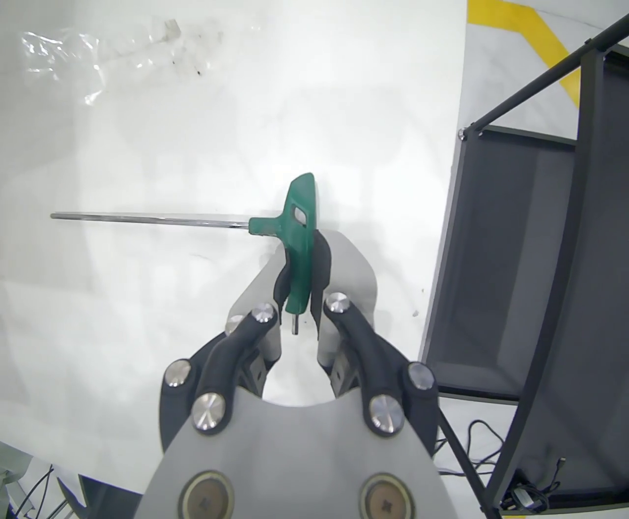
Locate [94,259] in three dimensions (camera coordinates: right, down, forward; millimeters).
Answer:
(-151, 9, 159)

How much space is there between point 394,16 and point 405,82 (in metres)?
0.038

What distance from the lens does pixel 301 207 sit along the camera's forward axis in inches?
4.77

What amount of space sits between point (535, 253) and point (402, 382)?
885 millimetres

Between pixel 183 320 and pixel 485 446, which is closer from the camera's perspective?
pixel 183 320

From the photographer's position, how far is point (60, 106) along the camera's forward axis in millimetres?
145

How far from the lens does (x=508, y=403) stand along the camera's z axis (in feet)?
2.245

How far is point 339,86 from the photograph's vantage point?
0.430ft

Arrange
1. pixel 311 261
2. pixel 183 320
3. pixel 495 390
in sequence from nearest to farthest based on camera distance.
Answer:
pixel 311 261 < pixel 183 320 < pixel 495 390

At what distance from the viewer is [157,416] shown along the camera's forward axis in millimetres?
175

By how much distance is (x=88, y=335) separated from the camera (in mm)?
169

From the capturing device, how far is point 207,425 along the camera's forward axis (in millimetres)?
52

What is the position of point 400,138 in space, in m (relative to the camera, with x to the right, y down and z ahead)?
(0.054, -0.063, 0.133)

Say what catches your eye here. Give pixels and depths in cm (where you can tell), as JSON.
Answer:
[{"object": "T-handle hex key", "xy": [300, 222], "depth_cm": 12.3}, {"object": "crumpled clear plastic bag", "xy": [97, 50]}]

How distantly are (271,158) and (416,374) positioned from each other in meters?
0.129

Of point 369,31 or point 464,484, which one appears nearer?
point 369,31

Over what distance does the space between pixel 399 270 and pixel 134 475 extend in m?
0.288

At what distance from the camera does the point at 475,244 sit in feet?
2.211
